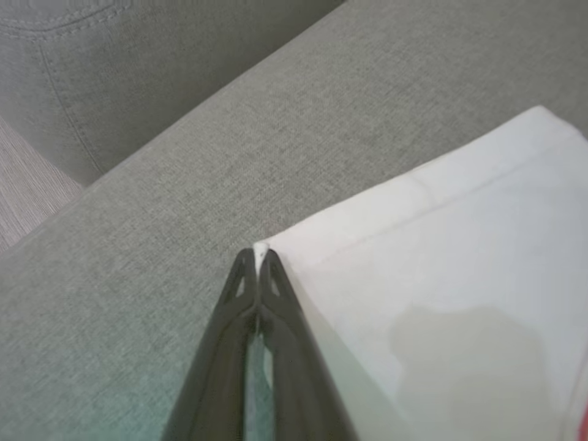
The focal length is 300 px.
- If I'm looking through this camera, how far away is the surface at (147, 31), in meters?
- About 0.194 m.
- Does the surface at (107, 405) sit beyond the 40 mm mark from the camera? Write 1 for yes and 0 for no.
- 1
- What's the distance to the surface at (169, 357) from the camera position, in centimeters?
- Estimated at 9.2 cm.
